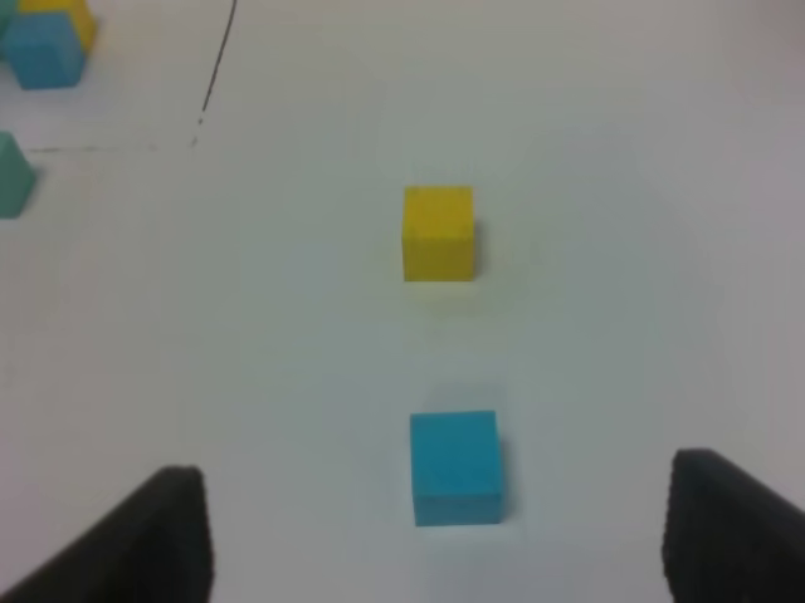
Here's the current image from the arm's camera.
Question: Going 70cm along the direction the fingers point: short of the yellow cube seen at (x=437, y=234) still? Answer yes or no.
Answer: No

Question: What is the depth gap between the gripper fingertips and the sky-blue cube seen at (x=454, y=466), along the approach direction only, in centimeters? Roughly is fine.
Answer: 19cm

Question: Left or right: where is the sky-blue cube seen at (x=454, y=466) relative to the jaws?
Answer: Right

